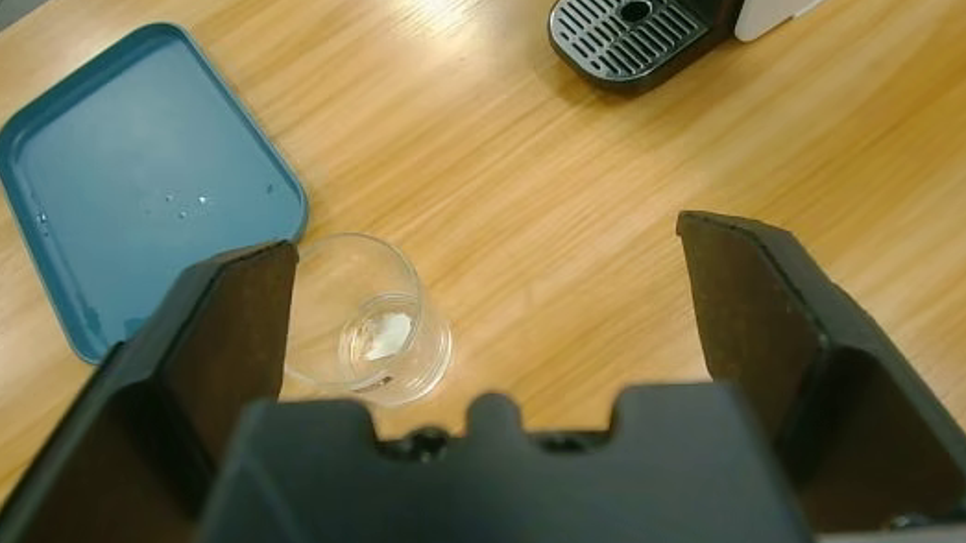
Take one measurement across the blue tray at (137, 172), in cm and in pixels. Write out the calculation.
True size ≈ 17.1 cm
Opposite edges: (29, 249), (248, 114)
Size in the image = √((248 - 29)² + (249 - 114)²) = 257 px
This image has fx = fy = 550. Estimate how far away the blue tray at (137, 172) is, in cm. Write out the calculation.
Depth = focal length × true size / size in the image = 550 × 17.1 / 257 = 36.6 cm
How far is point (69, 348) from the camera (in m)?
0.347
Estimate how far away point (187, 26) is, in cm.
42.8
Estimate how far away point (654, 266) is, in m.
0.313
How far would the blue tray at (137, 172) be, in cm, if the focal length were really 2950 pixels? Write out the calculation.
Depth = focal length × true size / size in the image = 2950 × 17.1 / 257 = 196.3 cm
